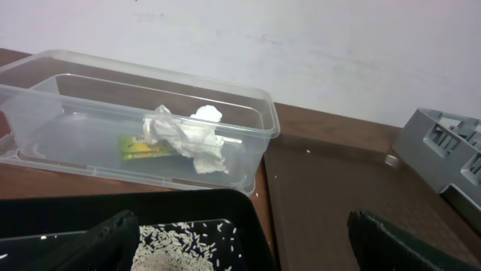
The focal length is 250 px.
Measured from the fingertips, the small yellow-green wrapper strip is 22.8cm away.
